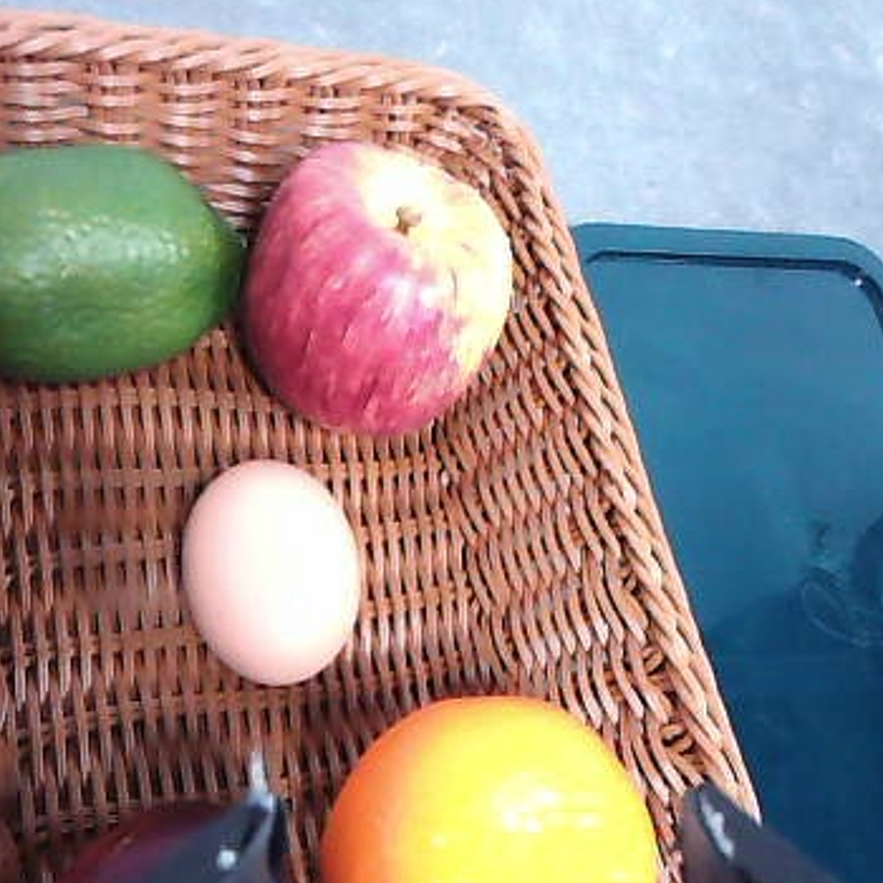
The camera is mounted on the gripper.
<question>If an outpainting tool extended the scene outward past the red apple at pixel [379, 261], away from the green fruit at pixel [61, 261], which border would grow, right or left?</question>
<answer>Right.</answer>
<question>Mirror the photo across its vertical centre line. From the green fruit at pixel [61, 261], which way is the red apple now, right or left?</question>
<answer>Left.</answer>
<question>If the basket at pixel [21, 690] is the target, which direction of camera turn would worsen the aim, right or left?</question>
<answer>Right.</answer>
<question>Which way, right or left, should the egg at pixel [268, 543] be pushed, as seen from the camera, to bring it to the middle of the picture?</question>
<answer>Right.</answer>
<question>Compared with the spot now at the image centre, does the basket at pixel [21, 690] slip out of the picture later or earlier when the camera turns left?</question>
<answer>Later.</answer>
